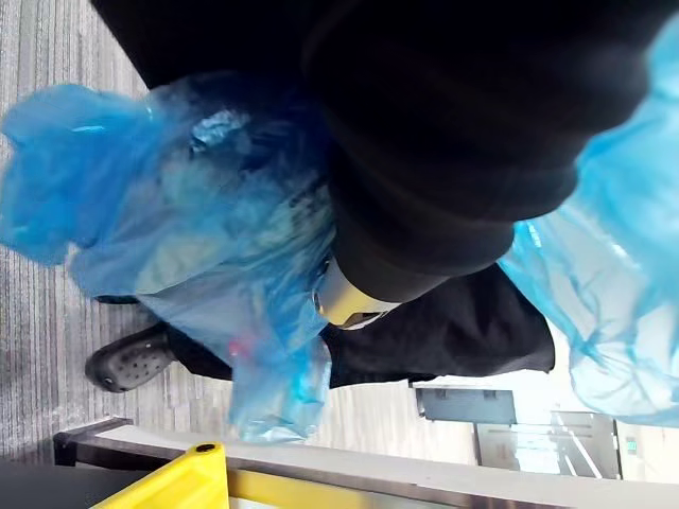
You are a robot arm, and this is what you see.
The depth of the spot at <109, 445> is 47 centimetres.
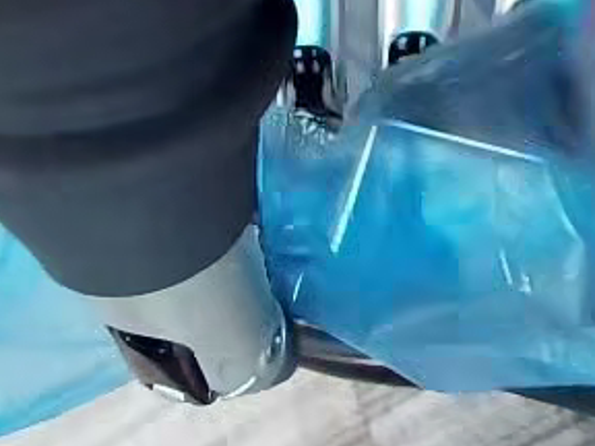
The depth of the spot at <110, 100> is 6 centimetres.
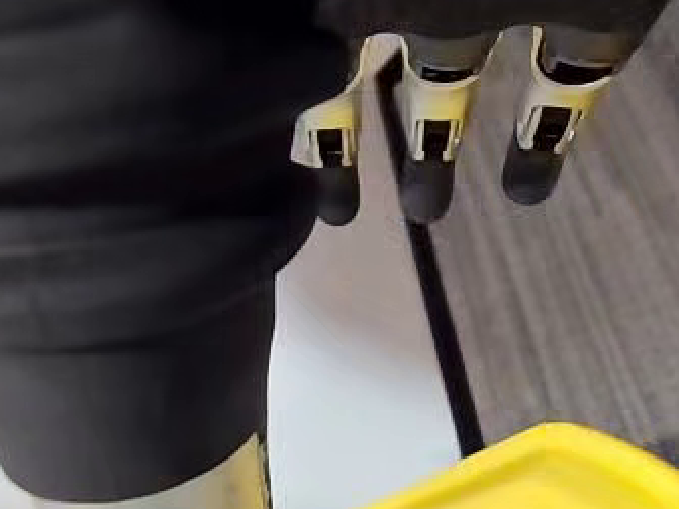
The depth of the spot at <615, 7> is 9 centimetres.
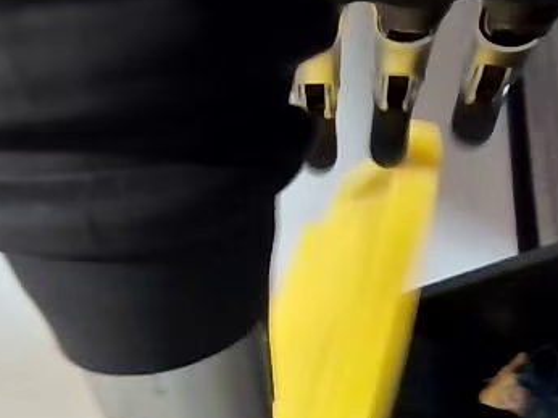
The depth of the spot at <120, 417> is 6 centimetres.
